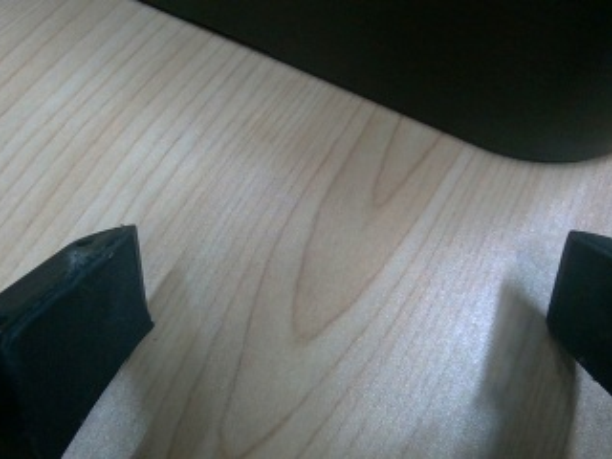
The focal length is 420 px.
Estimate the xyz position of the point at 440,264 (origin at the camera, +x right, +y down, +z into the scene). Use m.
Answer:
(0.033, 0.009, 0.100)

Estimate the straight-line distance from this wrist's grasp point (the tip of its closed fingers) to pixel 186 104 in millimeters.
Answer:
64

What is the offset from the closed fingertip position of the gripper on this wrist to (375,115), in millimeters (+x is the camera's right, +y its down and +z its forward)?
(10, -40, 6)

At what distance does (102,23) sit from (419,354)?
14.0 centimetres

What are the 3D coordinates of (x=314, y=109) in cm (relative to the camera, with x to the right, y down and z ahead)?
(0.3, -3.5, 12.0)

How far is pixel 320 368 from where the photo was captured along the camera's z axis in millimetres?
90

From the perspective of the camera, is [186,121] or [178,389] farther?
[186,121]

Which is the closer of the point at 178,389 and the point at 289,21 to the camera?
the point at 178,389

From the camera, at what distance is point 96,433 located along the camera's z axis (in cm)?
8.5

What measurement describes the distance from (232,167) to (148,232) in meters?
0.028

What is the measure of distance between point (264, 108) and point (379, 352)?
0.074 meters

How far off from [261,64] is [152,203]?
55mm

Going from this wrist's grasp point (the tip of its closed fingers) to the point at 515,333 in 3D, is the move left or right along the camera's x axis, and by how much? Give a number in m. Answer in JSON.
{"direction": "right", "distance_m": 0.037}

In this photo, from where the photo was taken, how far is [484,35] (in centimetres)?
8.4

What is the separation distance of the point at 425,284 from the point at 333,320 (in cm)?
2.4

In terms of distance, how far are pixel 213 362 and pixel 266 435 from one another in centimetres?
1.9

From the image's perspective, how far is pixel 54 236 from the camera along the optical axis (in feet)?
0.340

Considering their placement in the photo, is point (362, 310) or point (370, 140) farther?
point (370, 140)

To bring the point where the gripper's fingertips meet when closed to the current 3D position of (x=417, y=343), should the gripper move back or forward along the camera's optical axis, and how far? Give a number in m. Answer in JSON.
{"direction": "back", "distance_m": 0.021}

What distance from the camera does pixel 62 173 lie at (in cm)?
11.2

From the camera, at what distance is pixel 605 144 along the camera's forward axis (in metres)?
0.103

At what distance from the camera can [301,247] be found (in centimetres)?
10.2

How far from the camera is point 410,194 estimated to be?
0.108 metres

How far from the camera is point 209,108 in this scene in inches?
4.75

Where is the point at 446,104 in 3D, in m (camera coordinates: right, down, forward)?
(0.036, -0.032, 0.106)
